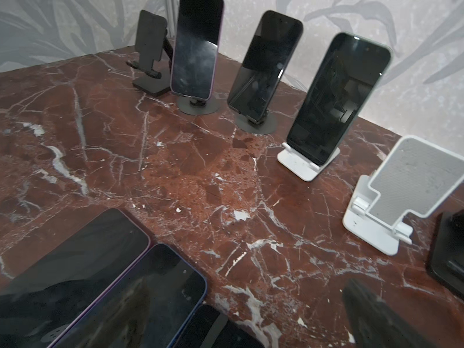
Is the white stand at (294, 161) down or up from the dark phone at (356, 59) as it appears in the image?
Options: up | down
down
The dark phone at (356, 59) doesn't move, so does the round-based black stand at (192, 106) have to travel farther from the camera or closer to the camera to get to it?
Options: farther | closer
closer
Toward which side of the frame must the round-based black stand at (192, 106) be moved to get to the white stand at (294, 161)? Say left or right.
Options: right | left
right
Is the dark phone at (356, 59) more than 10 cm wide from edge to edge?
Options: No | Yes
No
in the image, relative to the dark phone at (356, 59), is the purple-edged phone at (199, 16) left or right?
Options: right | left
left
